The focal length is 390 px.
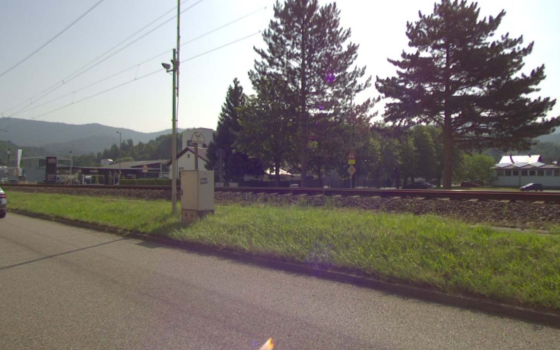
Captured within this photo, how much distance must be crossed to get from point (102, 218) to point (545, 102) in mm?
21017

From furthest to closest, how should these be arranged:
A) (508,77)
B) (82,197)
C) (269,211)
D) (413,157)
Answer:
(413,157) → (82,197) → (508,77) → (269,211)

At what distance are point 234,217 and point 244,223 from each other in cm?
89

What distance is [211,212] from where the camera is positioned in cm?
1016

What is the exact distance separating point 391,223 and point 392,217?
23.0 inches

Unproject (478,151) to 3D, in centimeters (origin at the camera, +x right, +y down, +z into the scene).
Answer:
(1368, -156, 2639)

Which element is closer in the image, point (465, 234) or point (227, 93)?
point (465, 234)

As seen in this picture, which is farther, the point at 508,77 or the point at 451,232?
the point at 508,77

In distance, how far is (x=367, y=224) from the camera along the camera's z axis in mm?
6787

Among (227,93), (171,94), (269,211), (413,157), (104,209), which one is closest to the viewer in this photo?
(269,211)

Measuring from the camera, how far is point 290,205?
1114 cm

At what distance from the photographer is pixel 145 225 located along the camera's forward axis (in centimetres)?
1024

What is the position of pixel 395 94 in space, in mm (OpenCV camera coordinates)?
(6316, -4278, 21107)

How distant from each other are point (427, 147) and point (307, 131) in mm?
41538

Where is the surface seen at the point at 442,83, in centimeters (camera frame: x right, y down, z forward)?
(923, -505, 2186)

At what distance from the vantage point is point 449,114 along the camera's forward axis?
24.2 meters

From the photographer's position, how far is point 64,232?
11164mm

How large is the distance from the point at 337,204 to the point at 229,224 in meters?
2.96

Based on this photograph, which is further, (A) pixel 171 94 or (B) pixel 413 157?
(B) pixel 413 157

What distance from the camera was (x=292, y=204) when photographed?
36.6ft

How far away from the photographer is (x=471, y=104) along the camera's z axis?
21.5m

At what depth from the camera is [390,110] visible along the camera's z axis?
22.5 meters

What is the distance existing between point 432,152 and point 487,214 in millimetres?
63627
